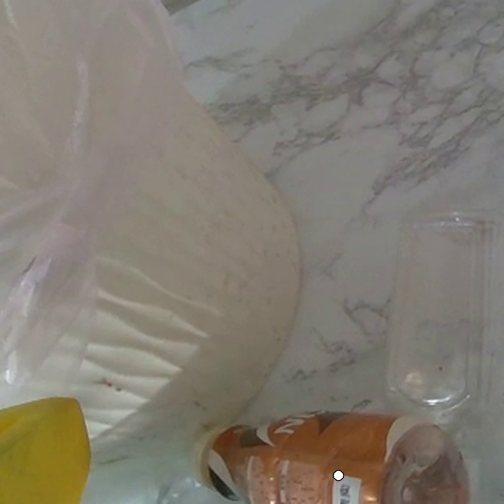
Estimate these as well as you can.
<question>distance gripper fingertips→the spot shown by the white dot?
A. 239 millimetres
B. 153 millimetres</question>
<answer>B</answer>
